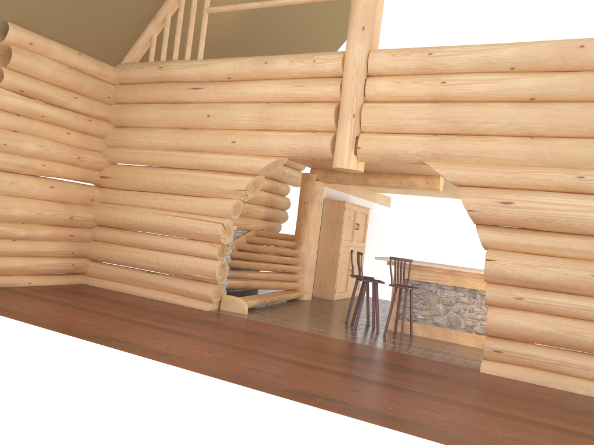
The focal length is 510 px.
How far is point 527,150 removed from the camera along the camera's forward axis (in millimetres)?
6781

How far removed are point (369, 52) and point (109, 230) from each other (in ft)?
19.6

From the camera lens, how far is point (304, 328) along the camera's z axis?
830 centimetres

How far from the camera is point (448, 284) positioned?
28.7 ft

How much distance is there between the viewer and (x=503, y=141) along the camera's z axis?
6959 millimetres

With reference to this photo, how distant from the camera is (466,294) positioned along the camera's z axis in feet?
28.4

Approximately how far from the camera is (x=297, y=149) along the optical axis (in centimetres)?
835

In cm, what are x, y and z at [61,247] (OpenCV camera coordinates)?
(-445, 47, 971)

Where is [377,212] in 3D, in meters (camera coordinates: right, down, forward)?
(2.60, -0.31, 16.51)

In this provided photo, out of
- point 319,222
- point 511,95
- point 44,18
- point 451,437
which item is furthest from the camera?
point 319,222

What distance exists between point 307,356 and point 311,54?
15.9ft

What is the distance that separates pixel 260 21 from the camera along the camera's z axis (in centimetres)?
1204

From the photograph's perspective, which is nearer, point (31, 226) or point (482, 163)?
point (482, 163)

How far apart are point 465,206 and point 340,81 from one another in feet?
9.21

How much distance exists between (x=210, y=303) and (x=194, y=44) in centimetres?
584

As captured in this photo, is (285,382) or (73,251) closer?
(285,382)

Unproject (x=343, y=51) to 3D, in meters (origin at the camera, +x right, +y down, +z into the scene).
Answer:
(0.74, -2.73, 8.22)

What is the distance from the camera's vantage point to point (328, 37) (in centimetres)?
1413

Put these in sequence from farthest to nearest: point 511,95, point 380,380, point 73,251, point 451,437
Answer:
1. point 73,251
2. point 511,95
3. point 380,380
4. point 451,437

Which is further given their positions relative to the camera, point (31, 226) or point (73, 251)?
point (73, 251)

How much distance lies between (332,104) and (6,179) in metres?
5.58

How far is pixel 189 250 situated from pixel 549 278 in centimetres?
575

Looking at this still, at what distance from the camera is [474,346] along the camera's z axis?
8489mm
